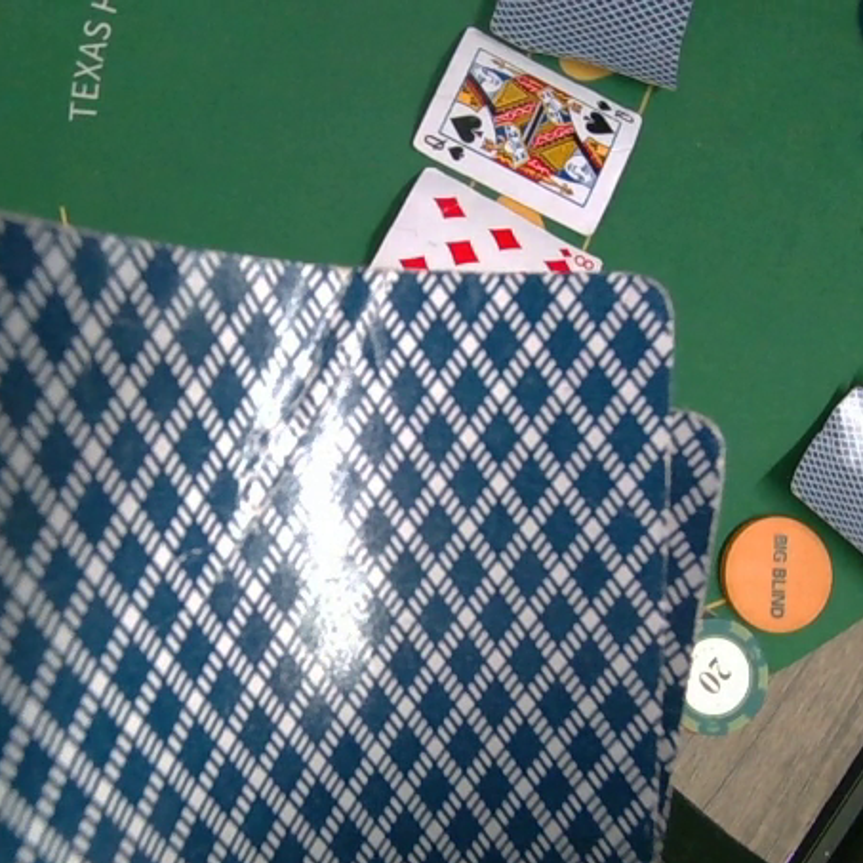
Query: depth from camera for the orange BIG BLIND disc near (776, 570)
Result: approx. 31.0 cm
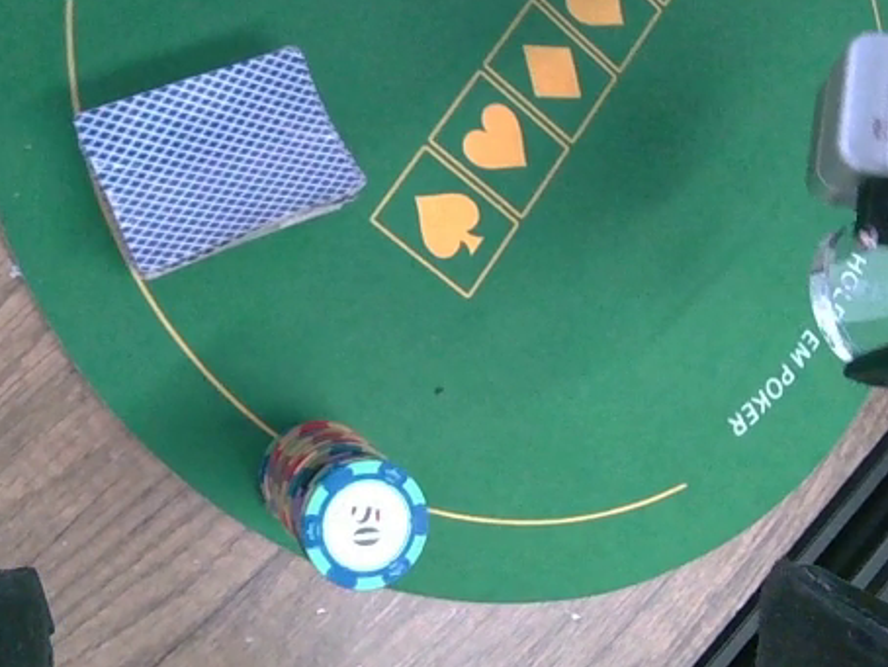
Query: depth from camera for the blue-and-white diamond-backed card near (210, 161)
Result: approx. 27.8 cm
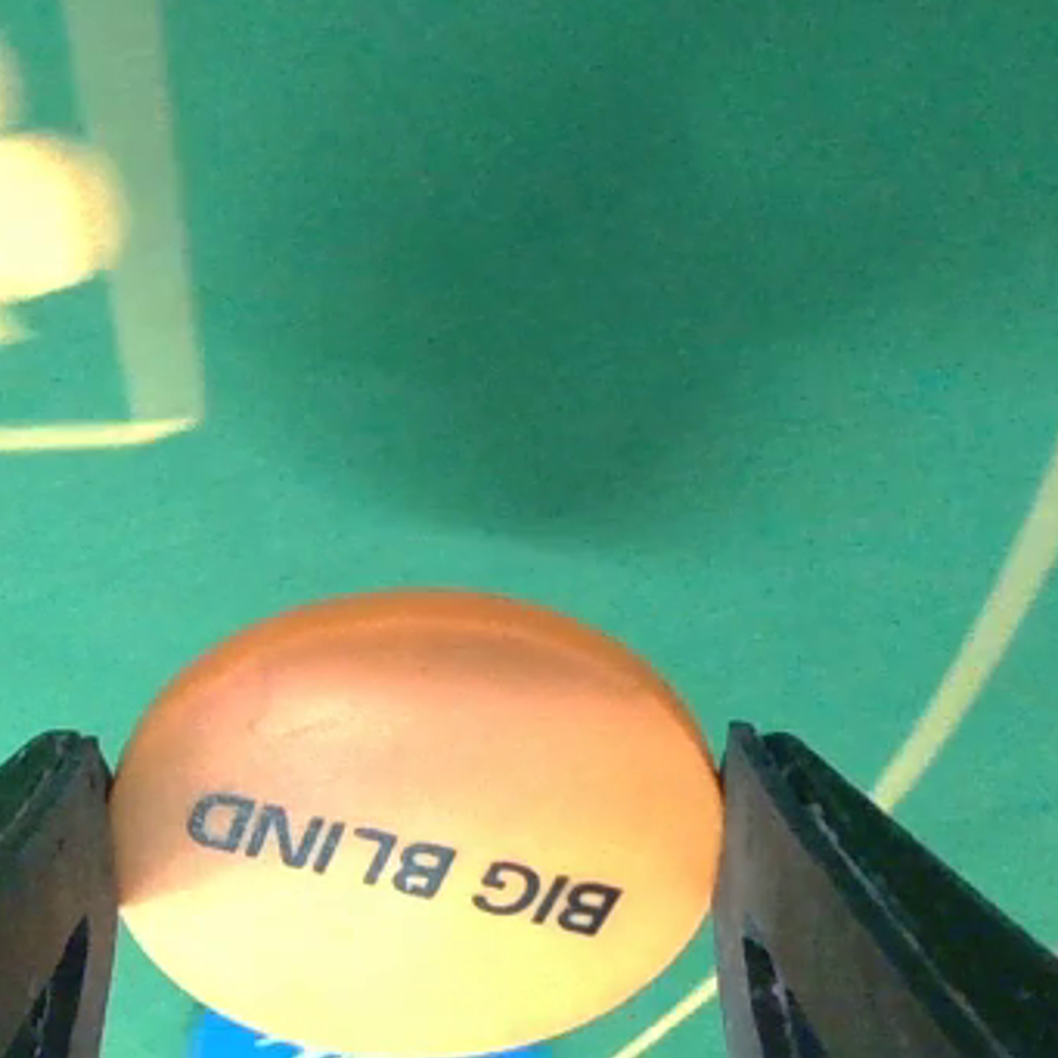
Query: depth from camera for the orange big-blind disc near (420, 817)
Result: approx. 8.8 cm
